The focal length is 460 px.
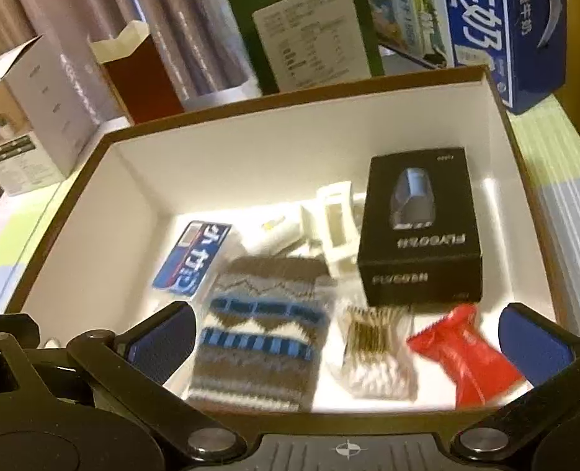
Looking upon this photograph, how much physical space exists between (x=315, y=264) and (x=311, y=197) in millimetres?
84

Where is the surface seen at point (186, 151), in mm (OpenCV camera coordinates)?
(-88, -69, 378)

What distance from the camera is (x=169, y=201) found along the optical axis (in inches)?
16.98

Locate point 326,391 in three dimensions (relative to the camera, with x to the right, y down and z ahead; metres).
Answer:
(0.021, 0.101, 0.286)

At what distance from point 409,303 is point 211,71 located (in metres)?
1.115

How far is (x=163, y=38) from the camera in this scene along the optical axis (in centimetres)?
113.4

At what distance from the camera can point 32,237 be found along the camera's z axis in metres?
0.508

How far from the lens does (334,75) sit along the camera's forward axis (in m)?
0.400

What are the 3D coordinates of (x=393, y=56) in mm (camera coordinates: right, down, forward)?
(123, -216, 521)

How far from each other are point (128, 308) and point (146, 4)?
97.0cm

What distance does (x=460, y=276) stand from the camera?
0.862ft

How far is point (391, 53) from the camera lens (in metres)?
0.528

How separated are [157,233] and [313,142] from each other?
18.2cm

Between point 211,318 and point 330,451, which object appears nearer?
point 330,451

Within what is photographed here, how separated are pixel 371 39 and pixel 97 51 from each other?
0.284m

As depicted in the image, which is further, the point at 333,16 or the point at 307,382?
the point at 333,16

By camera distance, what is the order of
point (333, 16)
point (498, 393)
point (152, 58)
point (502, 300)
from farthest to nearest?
1. point (152, 58)
2. point (333, 16)
3. point (502, 300)
4. point (498, 393)

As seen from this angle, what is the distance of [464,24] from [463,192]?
196 millimetres

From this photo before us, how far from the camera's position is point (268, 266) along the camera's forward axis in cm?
33.9

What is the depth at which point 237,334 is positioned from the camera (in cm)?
31.1

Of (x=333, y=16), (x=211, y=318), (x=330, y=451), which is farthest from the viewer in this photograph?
(x=333, y=16)

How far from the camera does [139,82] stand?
46.5cm
